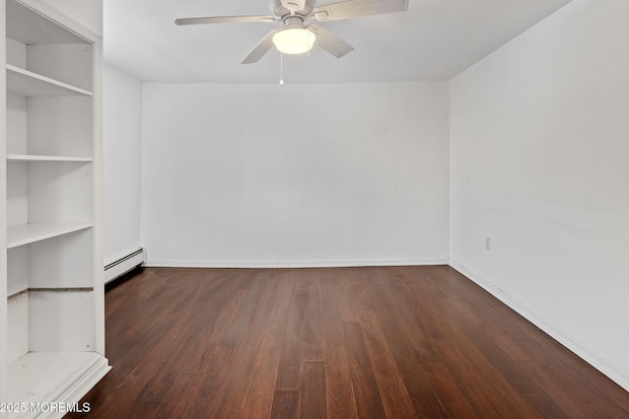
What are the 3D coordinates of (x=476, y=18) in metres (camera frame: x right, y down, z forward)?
(1.24, -1.46, 2.66)

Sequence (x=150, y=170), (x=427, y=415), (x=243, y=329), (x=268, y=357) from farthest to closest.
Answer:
(x=150, y=170) → (x=243, y=329) → (x=268, y=357) → (x=427, y=415)

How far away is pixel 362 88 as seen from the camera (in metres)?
4.51

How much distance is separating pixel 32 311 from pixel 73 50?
1.56 meters

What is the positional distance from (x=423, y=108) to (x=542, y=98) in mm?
1908

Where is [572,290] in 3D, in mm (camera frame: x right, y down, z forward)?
(1804, 568, 2422)

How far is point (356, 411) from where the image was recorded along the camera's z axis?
1.76 meters

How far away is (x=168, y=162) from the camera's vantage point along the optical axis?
449cm

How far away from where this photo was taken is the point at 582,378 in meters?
2.06

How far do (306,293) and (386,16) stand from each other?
101 inches

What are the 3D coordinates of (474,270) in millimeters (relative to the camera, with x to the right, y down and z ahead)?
(1801, 687, 3906)

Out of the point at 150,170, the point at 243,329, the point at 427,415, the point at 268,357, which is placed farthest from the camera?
the point at 150,170

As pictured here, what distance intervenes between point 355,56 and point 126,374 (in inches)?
129

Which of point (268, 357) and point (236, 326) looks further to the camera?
point (236, 326)

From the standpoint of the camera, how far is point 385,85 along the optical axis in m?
4.51

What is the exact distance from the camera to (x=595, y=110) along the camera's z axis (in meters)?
2.23

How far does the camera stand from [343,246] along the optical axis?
461cm

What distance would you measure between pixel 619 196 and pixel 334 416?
6.79ft

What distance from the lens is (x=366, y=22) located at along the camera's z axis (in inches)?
106

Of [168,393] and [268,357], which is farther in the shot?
[268,357]

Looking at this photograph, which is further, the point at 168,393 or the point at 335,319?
the point at 335,319

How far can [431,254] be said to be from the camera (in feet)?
15.2

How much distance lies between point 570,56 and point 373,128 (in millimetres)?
2357
